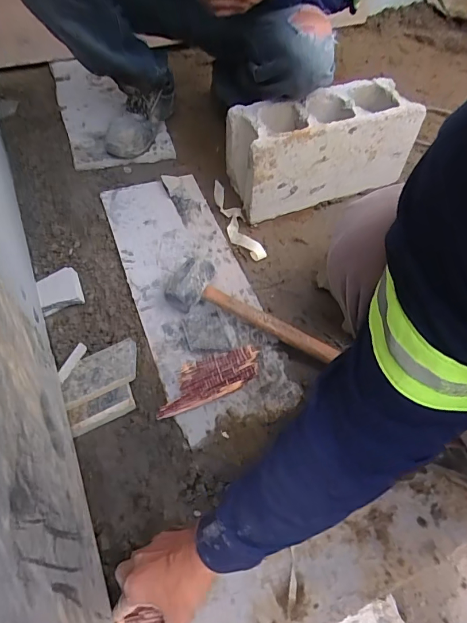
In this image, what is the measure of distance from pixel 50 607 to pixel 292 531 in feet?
0.690

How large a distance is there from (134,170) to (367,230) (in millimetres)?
808

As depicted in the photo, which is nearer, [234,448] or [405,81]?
[234,448]

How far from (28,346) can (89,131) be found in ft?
2.361

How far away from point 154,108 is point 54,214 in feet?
1.179

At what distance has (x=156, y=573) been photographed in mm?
446

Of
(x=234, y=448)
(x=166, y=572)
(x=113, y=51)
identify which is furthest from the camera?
(x=113, y=51)

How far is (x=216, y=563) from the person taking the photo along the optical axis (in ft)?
1.393

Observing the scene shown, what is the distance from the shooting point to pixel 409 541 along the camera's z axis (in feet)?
1.840

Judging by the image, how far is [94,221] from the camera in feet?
2.901

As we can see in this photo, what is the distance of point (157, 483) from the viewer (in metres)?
0.605

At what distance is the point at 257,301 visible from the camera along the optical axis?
787 millimetres

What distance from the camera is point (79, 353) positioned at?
69.7 cm

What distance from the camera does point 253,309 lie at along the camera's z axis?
73.4cm

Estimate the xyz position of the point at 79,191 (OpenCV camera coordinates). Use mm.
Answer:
(-356, -279, 962)

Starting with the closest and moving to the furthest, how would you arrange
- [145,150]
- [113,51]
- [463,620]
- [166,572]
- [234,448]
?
[166,572], [234,448], [463,620], [113,51], [145,150]

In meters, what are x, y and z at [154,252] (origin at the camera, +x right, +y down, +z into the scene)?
(-0.157, -0.119, 0.828)

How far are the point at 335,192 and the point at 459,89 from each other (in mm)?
781

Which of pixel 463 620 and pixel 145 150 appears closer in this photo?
pixel 463 620

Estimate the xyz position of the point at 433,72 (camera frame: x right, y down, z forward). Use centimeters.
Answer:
(68.0, -81.4, 139.4)

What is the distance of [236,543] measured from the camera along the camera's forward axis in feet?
1.326

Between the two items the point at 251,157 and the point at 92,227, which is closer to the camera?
the point at 251,157

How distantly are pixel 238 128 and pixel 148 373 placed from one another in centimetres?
53.6
